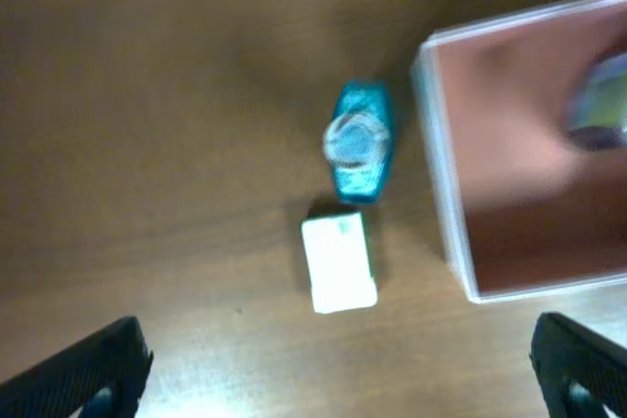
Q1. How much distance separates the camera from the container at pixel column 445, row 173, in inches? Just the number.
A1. 11.5

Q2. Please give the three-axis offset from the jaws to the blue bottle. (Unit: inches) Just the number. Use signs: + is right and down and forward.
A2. (0.3, 0.0, 5.2)

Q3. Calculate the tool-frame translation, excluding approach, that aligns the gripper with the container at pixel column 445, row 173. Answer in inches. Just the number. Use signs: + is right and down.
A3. (2.8, 1.7)

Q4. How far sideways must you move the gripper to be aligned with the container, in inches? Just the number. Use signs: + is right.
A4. 2.8

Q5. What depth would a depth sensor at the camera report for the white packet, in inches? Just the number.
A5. 14.6

